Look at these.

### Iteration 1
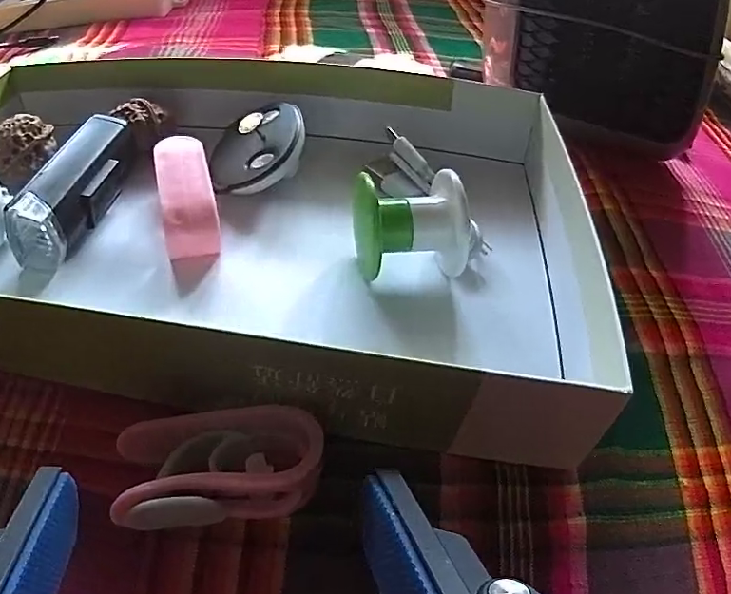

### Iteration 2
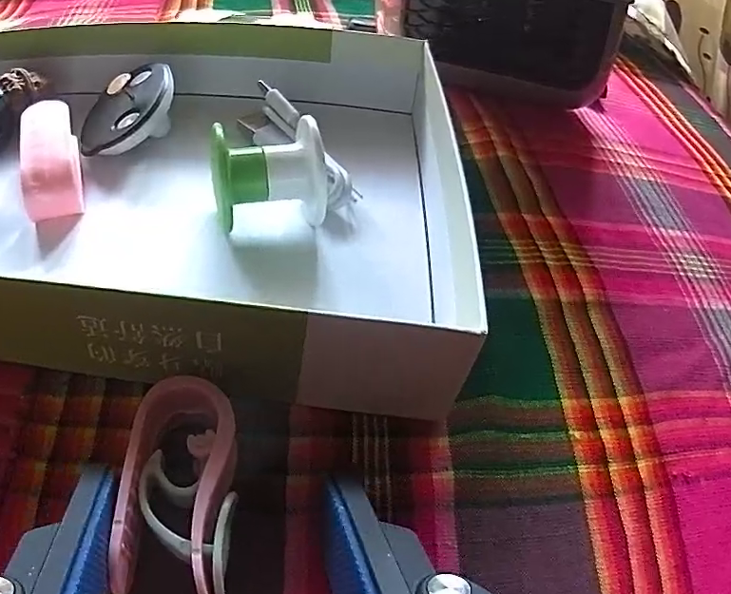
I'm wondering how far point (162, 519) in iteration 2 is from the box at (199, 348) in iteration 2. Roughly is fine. 4 centimeters
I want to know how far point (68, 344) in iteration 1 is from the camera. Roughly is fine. 13 centimeters
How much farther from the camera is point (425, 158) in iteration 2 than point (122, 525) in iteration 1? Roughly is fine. 9 centimeters
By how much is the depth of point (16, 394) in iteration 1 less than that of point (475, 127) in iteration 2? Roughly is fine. 10 centimeters
